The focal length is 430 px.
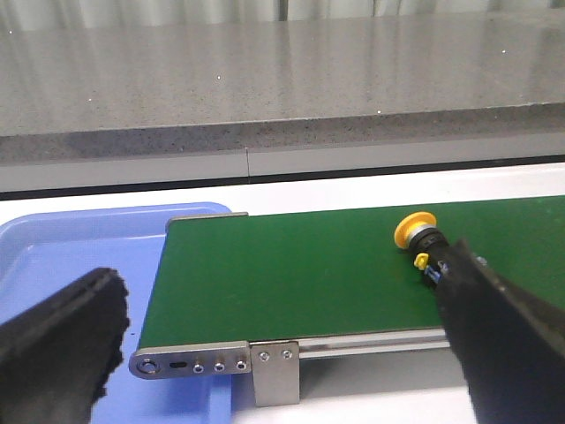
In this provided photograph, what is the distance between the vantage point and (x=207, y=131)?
0.556 metres

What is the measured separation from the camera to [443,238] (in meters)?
0.348

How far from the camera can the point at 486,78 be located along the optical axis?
2.178 ft

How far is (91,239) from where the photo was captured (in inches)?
19.74

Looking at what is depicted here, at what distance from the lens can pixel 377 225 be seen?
0.407m

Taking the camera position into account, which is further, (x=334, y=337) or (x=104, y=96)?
(x=104, y=96)

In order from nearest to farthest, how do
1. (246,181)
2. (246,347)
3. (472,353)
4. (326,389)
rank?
(472,353)
(246,347)
(326,389)
(246,181)

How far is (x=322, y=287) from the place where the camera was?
34.2 centimetres

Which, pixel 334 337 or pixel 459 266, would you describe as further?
pixel 334 337

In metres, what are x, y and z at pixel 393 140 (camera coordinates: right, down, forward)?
(0.147, -0.070, 0.581)

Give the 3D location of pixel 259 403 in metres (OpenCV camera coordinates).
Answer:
(-0.018, 0.160, 0.330)

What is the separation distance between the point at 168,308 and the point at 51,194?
1.170 feet

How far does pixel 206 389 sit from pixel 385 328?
14.7 centimetres

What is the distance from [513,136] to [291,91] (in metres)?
0.314

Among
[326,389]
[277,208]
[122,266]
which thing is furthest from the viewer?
[277,208]

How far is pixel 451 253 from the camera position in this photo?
10.8 centimetres

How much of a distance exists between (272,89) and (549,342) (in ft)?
2.007

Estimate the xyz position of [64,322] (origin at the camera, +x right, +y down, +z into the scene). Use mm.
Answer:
(-42, 25, 84)

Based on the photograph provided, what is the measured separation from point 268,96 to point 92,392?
565 millimetres

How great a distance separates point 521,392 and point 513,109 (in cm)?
57.0

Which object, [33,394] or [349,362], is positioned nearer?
[33,394]

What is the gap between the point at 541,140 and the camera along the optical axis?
1.981 feet

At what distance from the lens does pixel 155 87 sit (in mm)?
670
